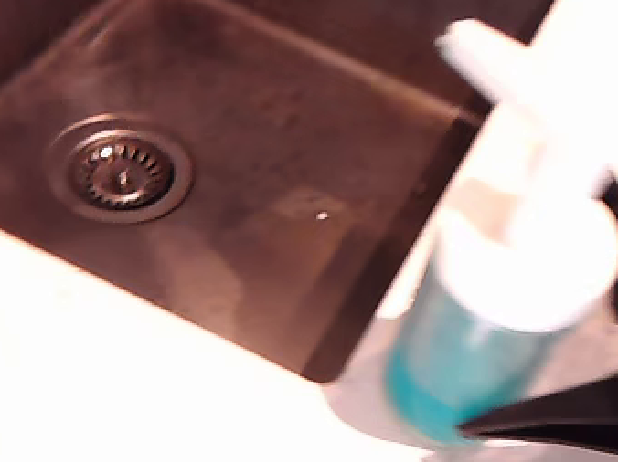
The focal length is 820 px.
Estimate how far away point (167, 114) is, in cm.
67.0
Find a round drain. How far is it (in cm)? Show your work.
Pixel: (117, 168)
Opposite edges: (48, 168), (191, 168)
Apparent size = 191 − 48 = 143 px
True size ≈ 10.4 cm
Depth = focal length × true size ÷ apparent size = 820 × 10.4 ÷ 143 = 59.6 cm
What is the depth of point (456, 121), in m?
0.723
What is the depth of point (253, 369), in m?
0.344
